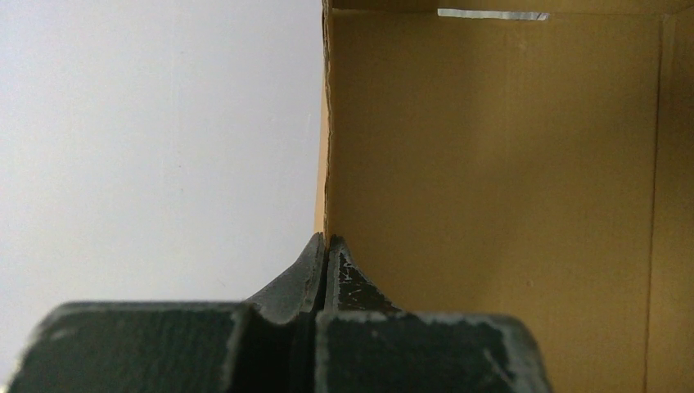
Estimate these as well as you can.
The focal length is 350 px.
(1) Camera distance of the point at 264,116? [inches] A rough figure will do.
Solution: Its depth is about 20 in.
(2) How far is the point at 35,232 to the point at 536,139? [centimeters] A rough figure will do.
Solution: About 63 cm apart.
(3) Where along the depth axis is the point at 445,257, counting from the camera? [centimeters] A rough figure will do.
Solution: I'd estimate 20 cm.
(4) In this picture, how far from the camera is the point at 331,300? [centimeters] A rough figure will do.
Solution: About 8 cm.
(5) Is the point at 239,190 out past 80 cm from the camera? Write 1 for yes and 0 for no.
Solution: 0
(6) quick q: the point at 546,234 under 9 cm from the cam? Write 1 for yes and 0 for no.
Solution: 0
